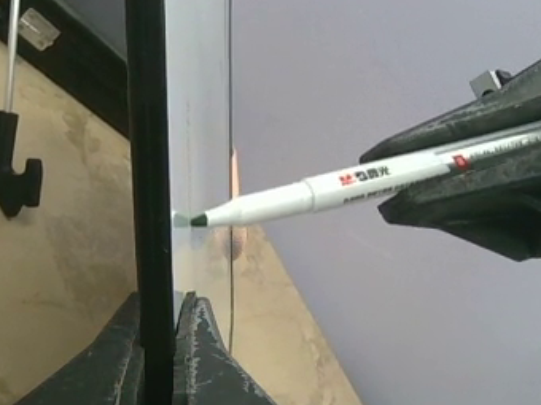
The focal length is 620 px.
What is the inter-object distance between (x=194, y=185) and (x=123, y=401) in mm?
69

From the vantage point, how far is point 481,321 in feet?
2.335

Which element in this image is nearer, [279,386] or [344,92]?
[279,386]

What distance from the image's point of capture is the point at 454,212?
0.629 feet

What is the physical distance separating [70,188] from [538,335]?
518 mm

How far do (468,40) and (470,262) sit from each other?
248mm

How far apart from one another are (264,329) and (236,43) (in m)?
0.398

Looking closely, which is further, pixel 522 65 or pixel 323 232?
pixel 323 232

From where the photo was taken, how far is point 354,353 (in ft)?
2.496

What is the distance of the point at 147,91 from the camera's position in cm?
9.2

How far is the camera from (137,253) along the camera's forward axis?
0.324 ft

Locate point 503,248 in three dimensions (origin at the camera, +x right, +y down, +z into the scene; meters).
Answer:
(0.079, 0.016, 0.220)

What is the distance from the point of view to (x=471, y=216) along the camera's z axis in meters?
0.205

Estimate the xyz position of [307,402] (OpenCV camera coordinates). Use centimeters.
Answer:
(3.5, 19.3, 59.8)

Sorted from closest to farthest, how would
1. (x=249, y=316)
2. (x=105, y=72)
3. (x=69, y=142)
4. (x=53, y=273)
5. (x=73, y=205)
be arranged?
(x=53, y=273) < (x=73, y=205) < (x=69, y=142) < (x=105, y=72) < (x=249, y=316)

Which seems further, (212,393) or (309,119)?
(309,119)

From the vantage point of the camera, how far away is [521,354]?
27.48 inches

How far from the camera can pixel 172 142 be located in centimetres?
10.7

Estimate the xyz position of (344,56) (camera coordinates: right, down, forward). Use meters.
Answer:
(0.088, -0.177, 0.769)

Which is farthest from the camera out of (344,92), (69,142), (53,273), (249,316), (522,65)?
(344,92)

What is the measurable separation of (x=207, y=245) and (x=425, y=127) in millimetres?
71

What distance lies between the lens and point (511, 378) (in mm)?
701

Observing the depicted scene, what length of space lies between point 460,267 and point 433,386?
14.1 cm
